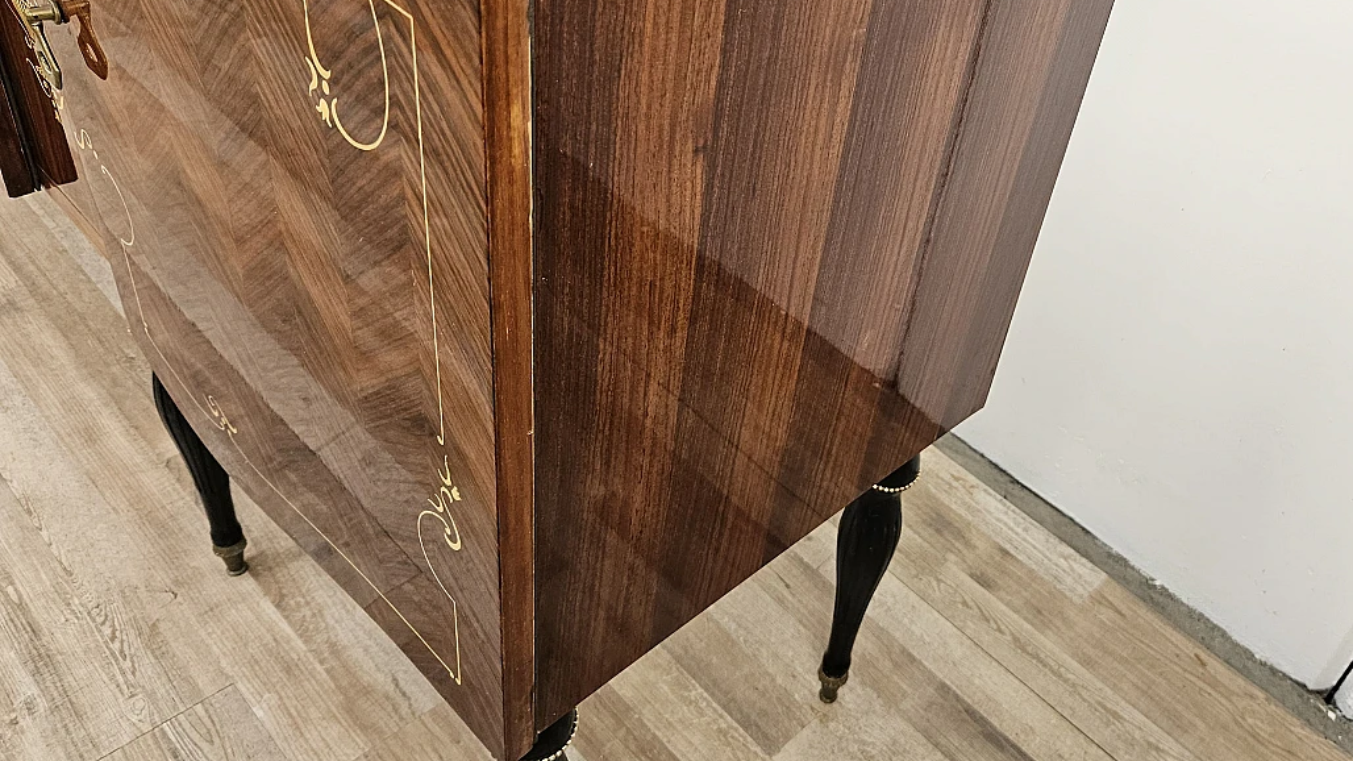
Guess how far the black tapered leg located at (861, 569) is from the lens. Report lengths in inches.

50.9 inches

